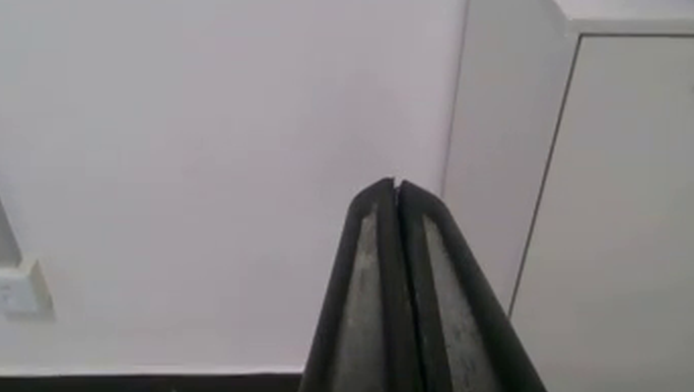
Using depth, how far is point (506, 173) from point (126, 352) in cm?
About 75.6 centimeters

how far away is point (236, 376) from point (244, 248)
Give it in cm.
About 28.1 centimeters

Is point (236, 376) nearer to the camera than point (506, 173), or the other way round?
Point (506, 173)

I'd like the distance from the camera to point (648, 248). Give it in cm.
About 58.7 centimeters

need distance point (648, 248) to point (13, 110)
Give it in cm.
About 73.8 centimeters

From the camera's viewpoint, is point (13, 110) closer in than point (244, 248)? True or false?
True

